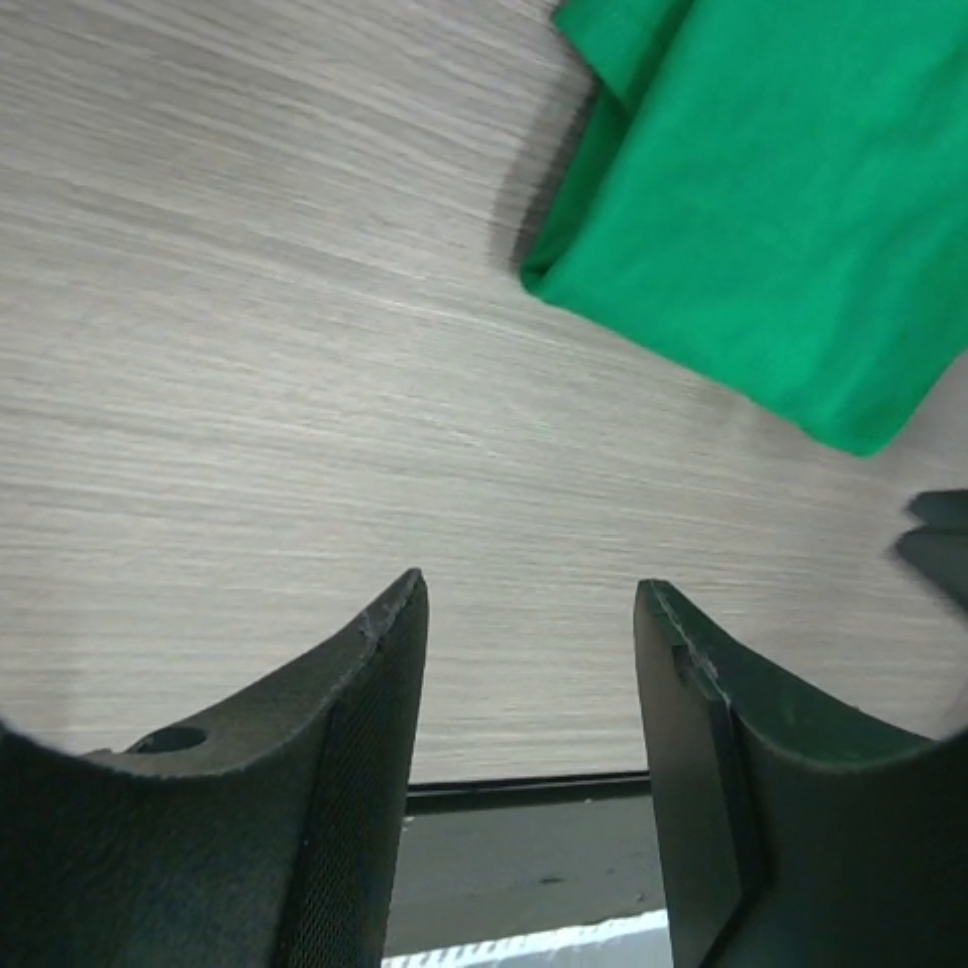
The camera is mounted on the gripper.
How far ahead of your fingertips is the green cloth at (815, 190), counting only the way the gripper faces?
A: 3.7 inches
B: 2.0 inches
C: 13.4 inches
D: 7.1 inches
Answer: D
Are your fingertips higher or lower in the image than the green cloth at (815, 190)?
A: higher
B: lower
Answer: B
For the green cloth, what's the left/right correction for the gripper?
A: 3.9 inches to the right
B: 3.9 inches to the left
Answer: A
